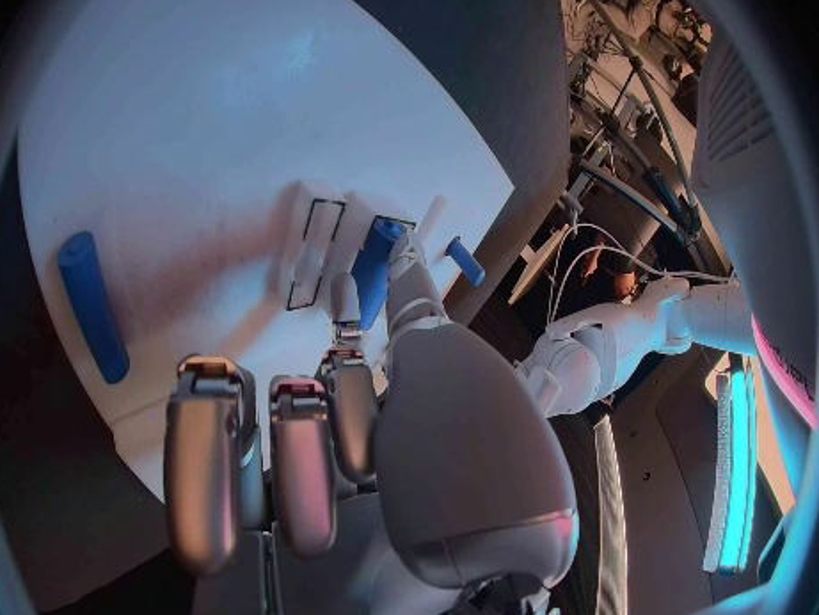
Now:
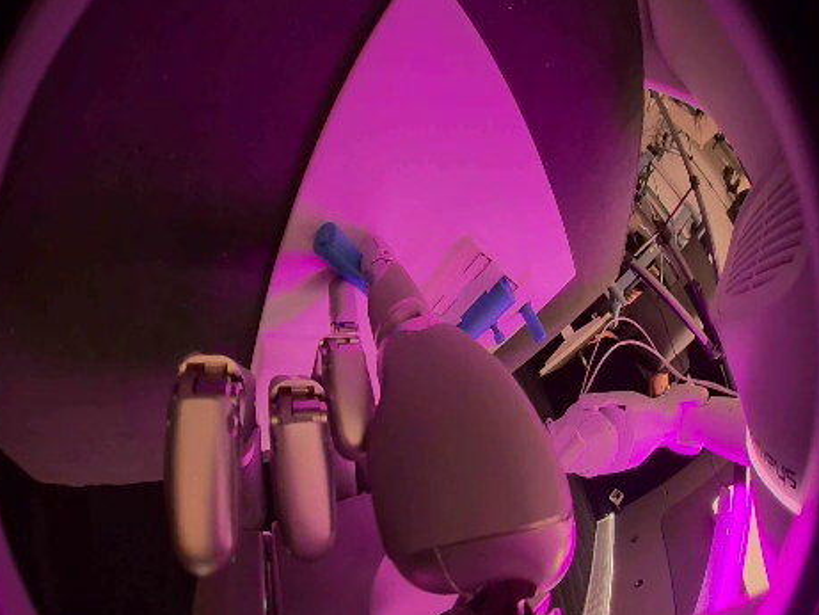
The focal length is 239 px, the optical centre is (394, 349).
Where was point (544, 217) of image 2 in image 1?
[434, 117]
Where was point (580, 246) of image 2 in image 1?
[510, 151]
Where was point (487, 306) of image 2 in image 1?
[371, 270]
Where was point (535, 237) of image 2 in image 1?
[430, 150]
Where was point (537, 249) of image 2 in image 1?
[442, 167]
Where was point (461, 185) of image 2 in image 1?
[236, 122]
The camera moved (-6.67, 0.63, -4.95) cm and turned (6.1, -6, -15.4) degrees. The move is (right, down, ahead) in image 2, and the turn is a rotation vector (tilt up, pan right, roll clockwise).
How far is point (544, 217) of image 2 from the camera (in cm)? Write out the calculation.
Same point in image 1: (434, 117)
Lens distortion: too large to triangulate
Depth ~ 16.8 cm
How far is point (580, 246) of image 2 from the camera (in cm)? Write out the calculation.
Same point in image 1: (510, 151)
Lens distortion: too large to triangulate
Depth ~ 24.3 cm
